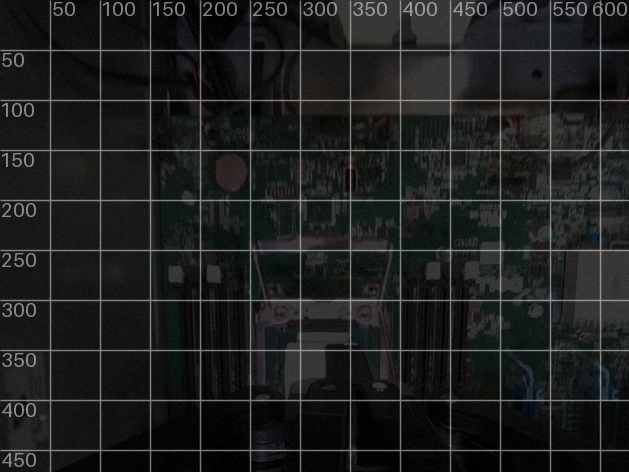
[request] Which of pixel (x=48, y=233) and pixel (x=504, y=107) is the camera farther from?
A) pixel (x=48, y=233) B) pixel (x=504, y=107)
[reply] B
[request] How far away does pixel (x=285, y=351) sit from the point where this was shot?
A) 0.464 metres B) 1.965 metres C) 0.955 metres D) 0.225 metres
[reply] D
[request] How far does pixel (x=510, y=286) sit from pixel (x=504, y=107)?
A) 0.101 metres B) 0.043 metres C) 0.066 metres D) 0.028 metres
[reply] A
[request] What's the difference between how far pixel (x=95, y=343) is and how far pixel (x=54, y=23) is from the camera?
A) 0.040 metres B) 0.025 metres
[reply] B
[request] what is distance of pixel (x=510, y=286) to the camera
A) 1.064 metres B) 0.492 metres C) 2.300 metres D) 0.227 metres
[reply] D
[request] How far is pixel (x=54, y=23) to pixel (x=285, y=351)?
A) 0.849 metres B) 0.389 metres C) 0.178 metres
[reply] C
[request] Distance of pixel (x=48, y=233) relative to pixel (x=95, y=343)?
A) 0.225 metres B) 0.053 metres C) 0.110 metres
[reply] B
